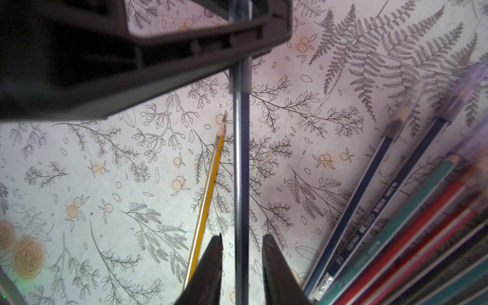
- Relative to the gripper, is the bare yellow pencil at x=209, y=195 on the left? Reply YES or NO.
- YES
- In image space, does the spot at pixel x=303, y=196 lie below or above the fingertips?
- above
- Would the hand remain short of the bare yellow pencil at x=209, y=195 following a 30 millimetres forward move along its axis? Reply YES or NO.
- YES
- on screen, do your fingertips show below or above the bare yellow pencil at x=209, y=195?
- below
